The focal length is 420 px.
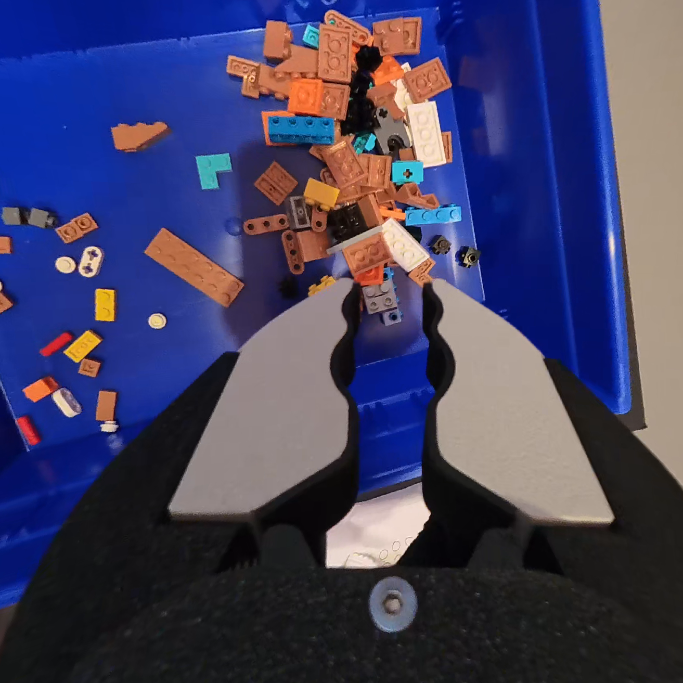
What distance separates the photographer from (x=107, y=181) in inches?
8.52

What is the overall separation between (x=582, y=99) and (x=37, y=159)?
240 millimetres

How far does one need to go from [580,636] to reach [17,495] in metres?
0.228

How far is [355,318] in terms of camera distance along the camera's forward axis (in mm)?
125

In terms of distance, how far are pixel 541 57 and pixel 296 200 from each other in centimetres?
12.8

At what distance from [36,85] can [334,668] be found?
259mm

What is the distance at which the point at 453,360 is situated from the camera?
0.093 metres

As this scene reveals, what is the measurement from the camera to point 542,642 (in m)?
0.047

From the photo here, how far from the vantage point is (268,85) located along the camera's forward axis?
200 millimetres

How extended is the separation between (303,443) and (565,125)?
0.495 feet

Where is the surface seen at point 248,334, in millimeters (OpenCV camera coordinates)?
(-48, -6, 239)

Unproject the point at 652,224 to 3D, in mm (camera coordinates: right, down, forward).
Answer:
(204, -77, 242)

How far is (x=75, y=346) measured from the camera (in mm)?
230

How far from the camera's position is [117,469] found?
0.076 m

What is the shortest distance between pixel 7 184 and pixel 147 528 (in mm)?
220

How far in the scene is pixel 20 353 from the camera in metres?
0.234

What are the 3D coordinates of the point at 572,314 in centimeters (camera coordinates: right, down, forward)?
(10.1, -1.3, 16.9)

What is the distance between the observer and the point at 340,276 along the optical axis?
23.5 cm
